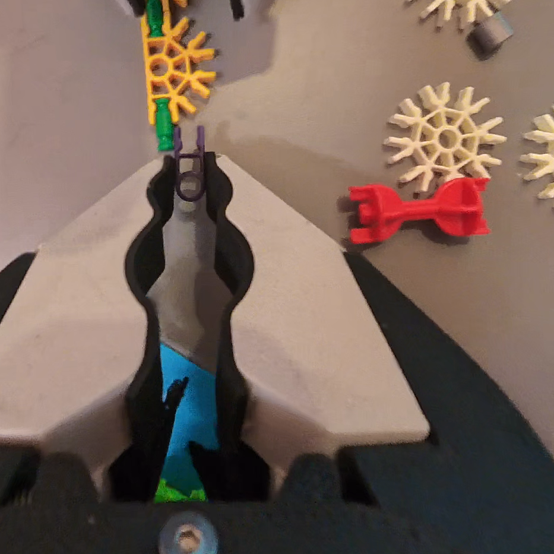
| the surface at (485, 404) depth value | 7.6cm |
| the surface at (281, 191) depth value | 16.6cm |
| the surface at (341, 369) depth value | 7.7cm |
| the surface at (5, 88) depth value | 14.6cm |
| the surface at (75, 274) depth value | 8.5cm |
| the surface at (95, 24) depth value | 14.8cm |
